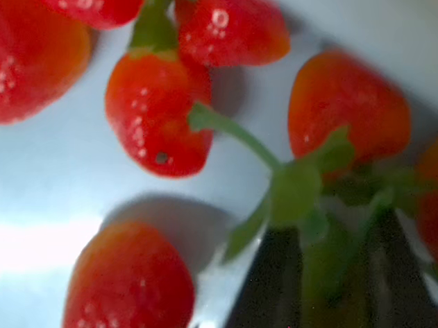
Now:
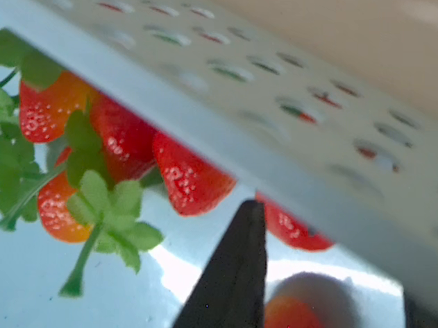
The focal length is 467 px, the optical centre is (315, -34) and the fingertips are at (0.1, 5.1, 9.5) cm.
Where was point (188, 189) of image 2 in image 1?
[2, 86]
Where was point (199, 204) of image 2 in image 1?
[17, 107]
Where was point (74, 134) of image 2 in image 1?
out of view
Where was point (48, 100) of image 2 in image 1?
out of view
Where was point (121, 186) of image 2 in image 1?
out of view
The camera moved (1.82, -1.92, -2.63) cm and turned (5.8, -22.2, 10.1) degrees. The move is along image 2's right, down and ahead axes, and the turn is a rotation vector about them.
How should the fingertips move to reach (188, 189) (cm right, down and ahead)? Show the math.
Same point in image 1: (2, 86)
Lens distortion: small
Corrected for the turn = (2, 86) rotated by (-5.8, 22.2, -10.1) degrees = (238, 149)
Shift in x = 238 - 188 = 50 px
Pixels from centre = 238 - 315 = -77 px
Depth = (focal length * move right - pixels from centre * move ahead) / shift = (467 * 1.82 - (-77) * (-2.63)) / 50 = (849.94 - 202.51) / 50 = 647.43 / 50 = 12.9 cm
Right of the camera: about -3.5 cm
Down from the camera: about 5.8 cm
From the fingertips = (right, down, depth) - fingertips = (-3.5, 5.8, 12.9) - (0.1, 5.1, 9.5) = (-3.6, 0.7, 3.4) cm
Between the fingers? no
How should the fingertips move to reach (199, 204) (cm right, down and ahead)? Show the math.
Same point in image 1: (17, 107)
Lens distortion: small
Corrected for the turn = (17, 107) rotated by (-5.8, 22.2, -10.1) degrees = (252, 168)
Shift in x = 252 - 199 = 53 px
Pixels from centre = 252 - 315 = -63 px
Depth = (focal length * move right - pixels from centre * move ahead) / shift = (467 * 1.82 - (-63) * (-2.63)) / 53 = (849.94 - 165.69) / 53 = 684.25 / 53 = 12.9 cm
Right of the camera: about -3.2 cm
Down from the camera: about 6.1 cm
From the fingertips = (right, down, depth) - fingertips = (-3.2, 6.1, 12.9) - (0.1, 5.1, 9.5) = (-3.3, 1.0, 3.4) cm
Between the fingers? no
